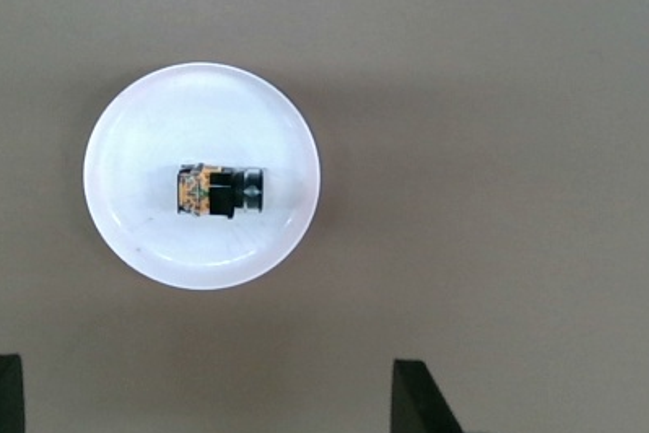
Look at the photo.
Before I do anything, I need to know how wide the white plate at <187, 114> is. approx. 18.6 cm
distance camera the white plate at <187, 114> approx. 49.7 cm
